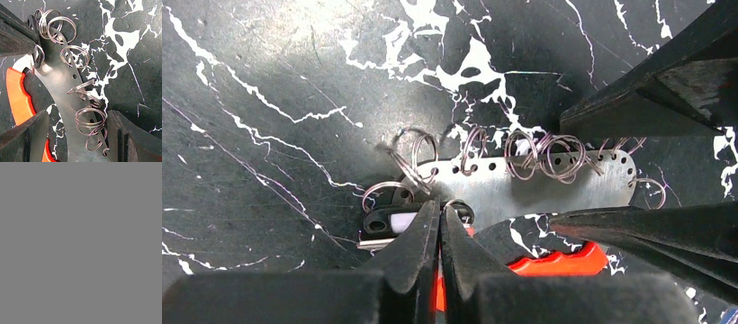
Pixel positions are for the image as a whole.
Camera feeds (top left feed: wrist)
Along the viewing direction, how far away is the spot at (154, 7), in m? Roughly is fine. 0.13 metres.
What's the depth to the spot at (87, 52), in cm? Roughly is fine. 15 centimetres.
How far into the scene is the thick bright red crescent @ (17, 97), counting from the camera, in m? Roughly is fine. 0.19 metres.
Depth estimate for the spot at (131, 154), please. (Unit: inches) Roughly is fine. 3 inches.
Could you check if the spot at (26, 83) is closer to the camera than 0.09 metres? No.
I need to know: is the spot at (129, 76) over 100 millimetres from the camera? Yes.
